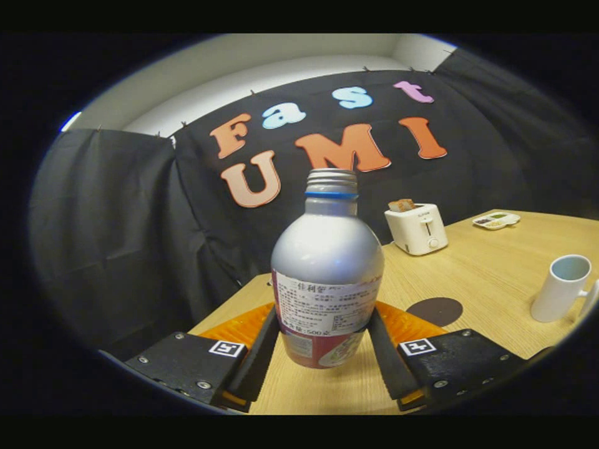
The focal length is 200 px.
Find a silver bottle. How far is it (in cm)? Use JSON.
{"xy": [327, 259], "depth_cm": 9.3}
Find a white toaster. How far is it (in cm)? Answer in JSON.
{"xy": [415, 225], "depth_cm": 51.9}
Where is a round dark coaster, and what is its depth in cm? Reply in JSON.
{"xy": [438, 310], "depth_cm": 29.8}
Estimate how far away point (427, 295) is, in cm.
35.7
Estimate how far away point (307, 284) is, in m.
0.095
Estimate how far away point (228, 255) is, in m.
1.118
